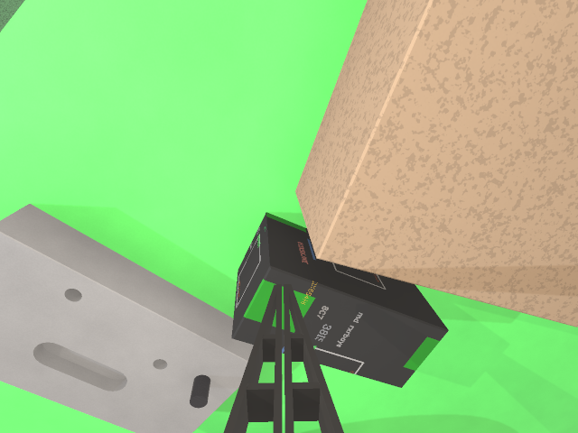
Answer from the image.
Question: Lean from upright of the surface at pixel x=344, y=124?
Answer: 0 degrees.

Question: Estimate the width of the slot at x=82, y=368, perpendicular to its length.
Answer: 1.9 cm.

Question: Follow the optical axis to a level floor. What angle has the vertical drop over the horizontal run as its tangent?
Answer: 66 degrees.

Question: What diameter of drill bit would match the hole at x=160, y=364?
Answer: 0.8 cm.

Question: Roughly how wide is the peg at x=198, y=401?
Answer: 1.1 cm.

